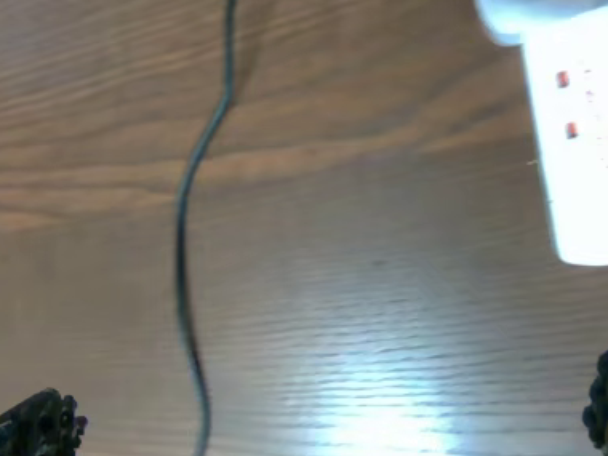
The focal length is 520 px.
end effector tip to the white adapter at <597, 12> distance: 0.187 metres.
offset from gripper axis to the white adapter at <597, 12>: Right: 0.108 metres and up: 0.064 metres.
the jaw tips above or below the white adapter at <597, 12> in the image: Below.
